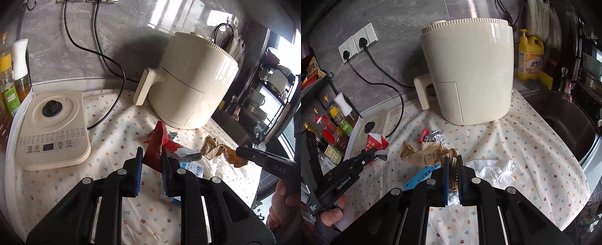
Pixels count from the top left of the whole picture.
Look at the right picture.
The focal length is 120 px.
The crumpled brown paper at x=425, y=152 is at a depth of 14.8 cm.
The picture puts the flowered cloth at x=527, y=143 at a depth of 23.5 cm.
In camera coordinates, the carton at x=376, y=143 has a depth of 17.6 cm.
The depth of the yellow detergent bottle at x=531, y=58 is 33.2 cm.
